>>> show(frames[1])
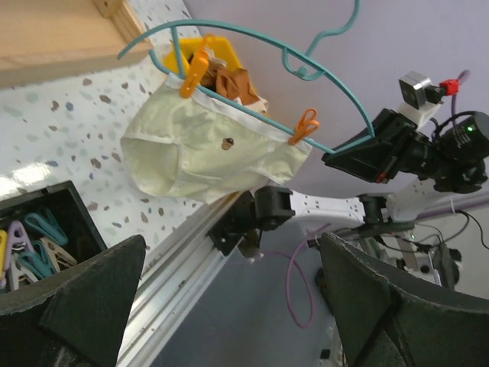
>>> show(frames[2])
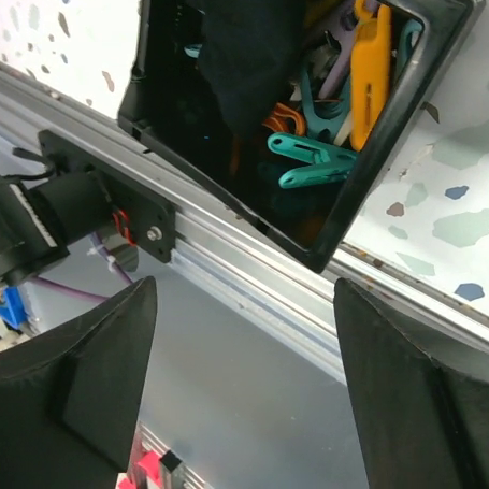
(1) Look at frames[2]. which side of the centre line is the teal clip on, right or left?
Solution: right
